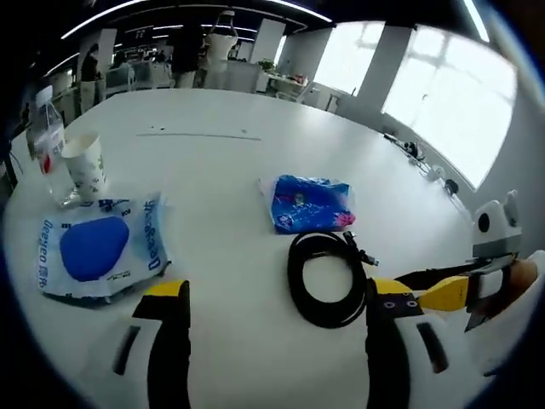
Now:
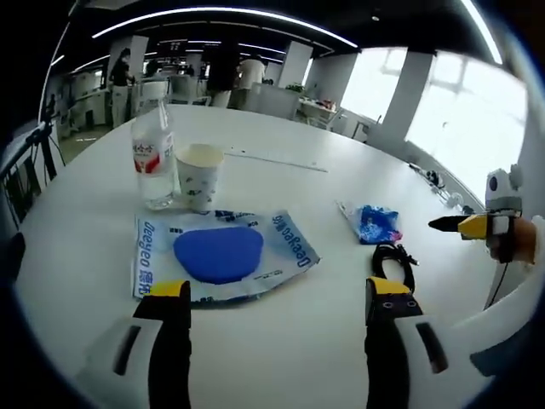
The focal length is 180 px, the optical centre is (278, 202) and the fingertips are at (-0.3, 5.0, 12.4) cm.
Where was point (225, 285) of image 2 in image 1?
[84, 283]
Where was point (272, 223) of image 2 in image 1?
[142, 210]
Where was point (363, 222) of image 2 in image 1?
[283, 201]
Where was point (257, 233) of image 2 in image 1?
[124, 224]
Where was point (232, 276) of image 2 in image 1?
[90, 273]
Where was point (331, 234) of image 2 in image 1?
[239, 219]
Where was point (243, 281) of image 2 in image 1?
[99, 280]
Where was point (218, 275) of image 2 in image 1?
[81, 272]
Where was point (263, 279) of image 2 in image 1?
[112, 281]
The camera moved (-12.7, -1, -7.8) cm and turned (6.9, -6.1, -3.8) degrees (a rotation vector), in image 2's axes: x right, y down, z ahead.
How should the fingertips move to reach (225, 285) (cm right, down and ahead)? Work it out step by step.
Match in image 1: (84, 283)
Lens distortion: too large to triangulate
Depth ~ 16.8 cm
Right of the camera ~ -5.5 cm
Down from the camera ~ 8.7 cm
Offset = (right, down, depth) - fingertips = (-5.5, 8.7, 16.8) - (-0.3, 5.0, 12.4) = (-5.2, 3.7, 4.4) cm
Would the fingertips close on that exact spot? no
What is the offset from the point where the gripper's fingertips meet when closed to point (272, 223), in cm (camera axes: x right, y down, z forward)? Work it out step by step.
Match in image 1: (142, 210)
Lens distortion: too large to triangulate
Depth ~ 25.3 cm
Right of the camera = (x - centre x) * depth / focal length = (272 - 278) * 25.3 / 180 = -0.8 cm
Down from the camera = (y - centre y) * depth / focal length = (223 - 202) * 25.3 / 180 = 3.0 cm
Offset = (right, down, depth) - fingertips = (-0.8, 3.0, 25.3) - (-0.3, 5.0, 12.4) = (-0.5, -2.0, 12.9) cm
Would the fingertips close on that exact spot? no
